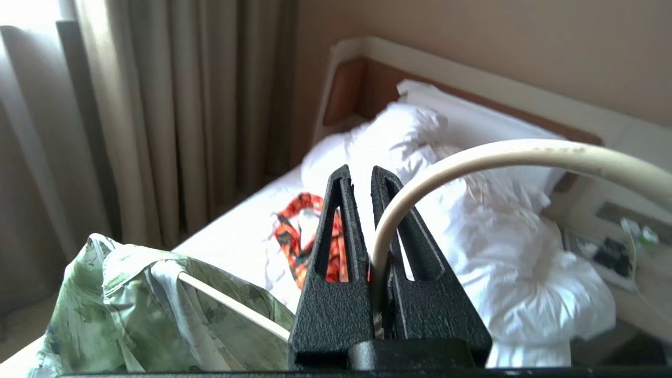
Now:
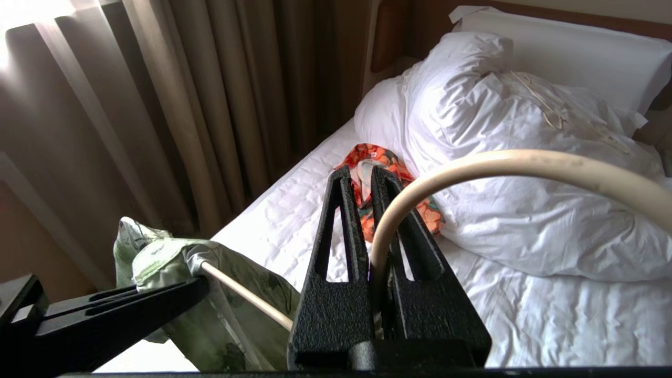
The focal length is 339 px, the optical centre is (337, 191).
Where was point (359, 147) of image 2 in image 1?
[303, 195]
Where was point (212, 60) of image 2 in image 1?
[166, 90]
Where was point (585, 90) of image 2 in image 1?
[504, 168]
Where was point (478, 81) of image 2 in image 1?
[415, 150]
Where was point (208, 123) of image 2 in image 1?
[151, 151]
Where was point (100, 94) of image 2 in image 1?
[32, 106]
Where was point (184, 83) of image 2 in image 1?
[132, 109]
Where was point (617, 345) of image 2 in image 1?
out of view
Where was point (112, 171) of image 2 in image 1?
[29, 188]
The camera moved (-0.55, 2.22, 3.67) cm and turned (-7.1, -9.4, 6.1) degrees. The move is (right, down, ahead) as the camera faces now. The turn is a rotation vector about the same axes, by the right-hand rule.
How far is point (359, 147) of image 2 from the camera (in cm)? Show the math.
In image 1: (303, 195)
Lens distortion: small
Without the rotation = (303, 195) rotated by (7.1, 9.4, -6.1) degrees = (357, 154)
Disparity in y = 154 - 147 = 7 px, too small to triangulate
Depth ≈ 122.9 cm
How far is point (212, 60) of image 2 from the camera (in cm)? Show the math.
In image 1: (166, 90)
Lens distortion: small
Without the rotation = (166, 90) rotated by (7.1, 9.4, -6.1) degrees = (214, 67)
Disparity in y = 67 - 60 = 7 px, too small to triangulate
Depth ≈ 154.7 cm
